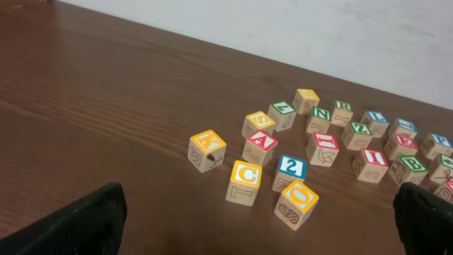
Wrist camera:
[request] How far away from the viewer does the small pale wooden cube seen at 369,164 sit? Answer in a sentence.
[reply] The picture puts the small pale wooden cube seen at 369,164 at a depth of 34 centimetres.
[request] How far is the block seen at 299,199 from the end of the gripper fingers? Answer in a sentence.
[reply] From the fingertips, the distance to the block seen at 299,199 comes to 19 centimetres.
[request] The small pale wooden cube seen at 369,164 is on the left or the right of the end effector? Answer in a sentence.
[reply] To line up with the small pale wooden cube seen at 369,164, the gripper must shift right.
